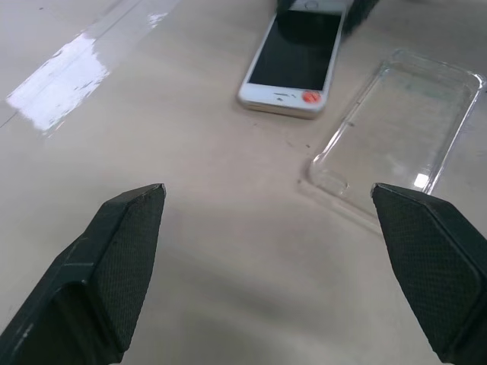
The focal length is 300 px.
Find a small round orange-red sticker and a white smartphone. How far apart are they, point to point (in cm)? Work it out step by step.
Small round orange-red sticker: pixel (310, 96), depth ≈ 17.9 cm
White smartphone: pixel (288, 79), depth ≈ 18.8 cm
Offset across the image ≈ 1.8 cm
Depth offset = 18.8 - 17.9 = 0.9 cm
Distance = √(offset across the image² + depth offset²) = √(1.8² + 0.9²) = 2.0 cm
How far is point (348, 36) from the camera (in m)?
0.210
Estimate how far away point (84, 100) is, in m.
0.199
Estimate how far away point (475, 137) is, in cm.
16.3
